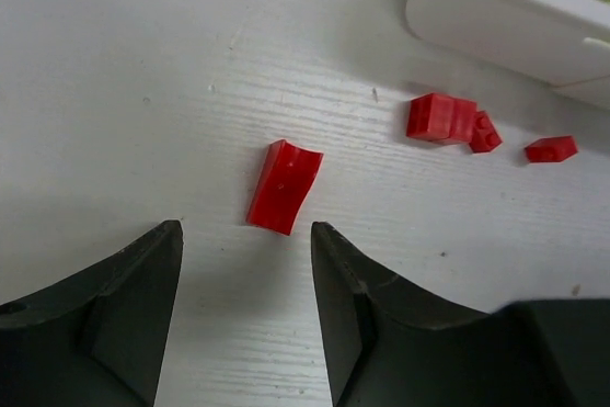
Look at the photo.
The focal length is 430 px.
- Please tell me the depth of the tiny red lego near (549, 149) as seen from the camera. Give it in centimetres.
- It's roughly 17.6cm from the lens.
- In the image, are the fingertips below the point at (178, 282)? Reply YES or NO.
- NO.
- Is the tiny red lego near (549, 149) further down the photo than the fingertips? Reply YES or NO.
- NO.
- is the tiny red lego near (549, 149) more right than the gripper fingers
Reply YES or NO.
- YES
